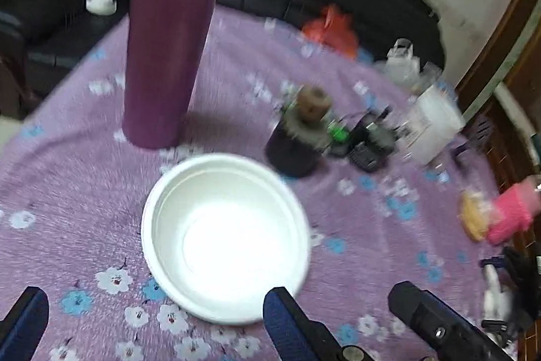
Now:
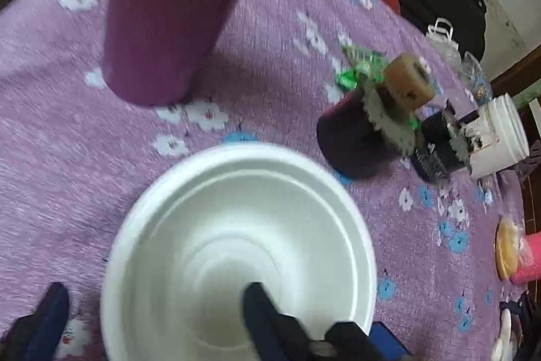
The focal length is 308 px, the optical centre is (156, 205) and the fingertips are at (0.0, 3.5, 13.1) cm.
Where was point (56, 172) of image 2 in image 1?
[105, 186]
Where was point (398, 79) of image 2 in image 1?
[303, 102]
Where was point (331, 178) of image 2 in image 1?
[267, 171]
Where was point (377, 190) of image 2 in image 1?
[317, 181]
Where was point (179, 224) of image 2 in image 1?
[178, 202]
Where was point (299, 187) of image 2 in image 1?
[245, 177]
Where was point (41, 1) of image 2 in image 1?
[77, 88]
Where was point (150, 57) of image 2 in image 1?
[151, 120]
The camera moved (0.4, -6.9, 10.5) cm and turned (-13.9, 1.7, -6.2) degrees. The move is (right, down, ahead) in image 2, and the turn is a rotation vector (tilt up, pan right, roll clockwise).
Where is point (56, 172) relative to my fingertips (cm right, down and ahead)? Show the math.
Match in image 1: (105, 186)
Lens distortion: small
Without the rotation = (105, 186) rotated by (13.9, -1.7, 6.2) degrees = (100, 102)
Shift in y = 102 - 172 = -70 px
Pixels from centre = 102 - 205 = -103 px
Depth = (focal length · move down - pixels from centre · move ahead) / shift = (308 · (-6.9) - (-103) · 10.5) / (-70) = (-2125.2 - (-1081.5)) / (-70) = -1043.7 / (-70) = 14.9 cm
Right of the camera ≈ -5.1 cm
Down from the camera ≈ -1.7 cm
Offset = (right, down, depth) - fingertips = (-5.1, -1.7, 14.9) - (0.0, 3.5, 13.1) = (-5.1, -5.2, 1.8) cm
Is that point where the fingertips would close? no
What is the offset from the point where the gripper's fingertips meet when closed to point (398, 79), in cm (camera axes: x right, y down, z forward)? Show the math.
Match in image 1: (303, 102)
Lens distortion: too large to triangulate
Depth ≈ 12.7 cm
Right of the camera ≈ 14.2 cm
Down from the camera ≈ -7.4 cm
Offset = (right, down, depth) - fingertips = (14.2, -7.4, 12.7) - (0.0, 3.5, 13.1) = (14.2, -10.9, -0.4) cm
Is that point where the fingertips would close? no
